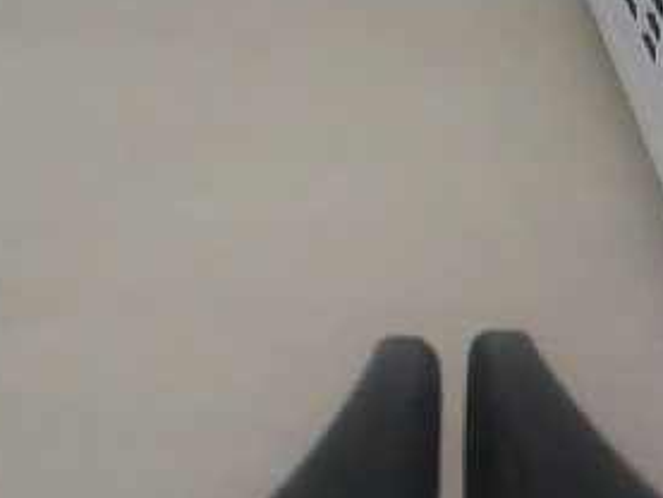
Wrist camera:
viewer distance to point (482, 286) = 0.44 m.
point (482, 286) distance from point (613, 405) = 0.07 m.
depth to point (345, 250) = 0.45 m.
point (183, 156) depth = 0.50 m.
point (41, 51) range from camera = 0.58 m.
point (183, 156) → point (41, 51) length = 0.12 m.
